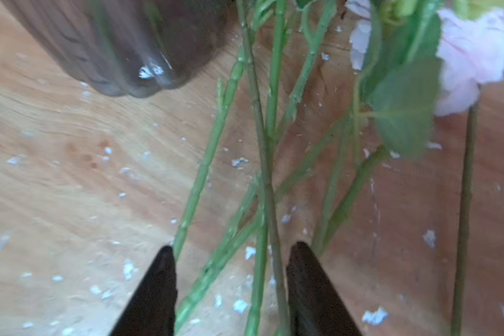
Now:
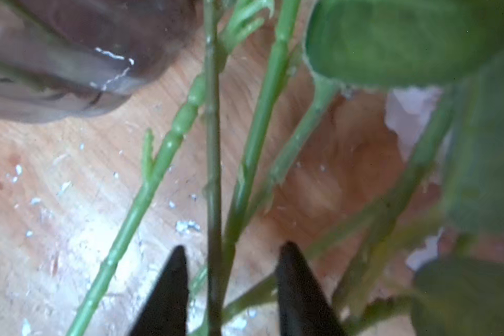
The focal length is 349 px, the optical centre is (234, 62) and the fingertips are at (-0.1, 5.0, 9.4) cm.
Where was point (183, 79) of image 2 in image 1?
[221, 68]
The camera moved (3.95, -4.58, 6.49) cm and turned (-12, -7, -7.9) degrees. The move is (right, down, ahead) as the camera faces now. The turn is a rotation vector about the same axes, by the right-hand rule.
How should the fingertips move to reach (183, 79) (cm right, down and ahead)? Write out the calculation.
In image 1: (221, 68)
Lens distortion: small
With the camera's turn undone = (221, 68) rotated by (12, 7, 7.9) degrees = (268, -5)
Parallax in x = 268 − 183 = 85 px
Pixels from centre = 268 − 234 = 34 px
Depth = (focal length × move right − pixels from centre × move ahead) ÷ parallax = (349 × 3.95 − 34 × 6.49) ÷ 85 = (1378.55 − 220.66) ÷ 85 = 1157.89 ÷ 85 = 13.6 cm
Right of the camera = (x − centre x) × depth ÷ focal length = (183 − 234) × 13.6 ÷ 349 = -2.0 cm
Down from the camera = (y − centre y) × depth ÷ focal length = (79 − 62) × 13.6 ÷ 349 = 0.7 cm
From the fingertips = (right, down, depth) − fingertips = (-2.0, 0.7, 13.6) − (-0.1, 5.0, 9.4) = (-1.9, -4.3, 4.2) cm
Between the fingers? no
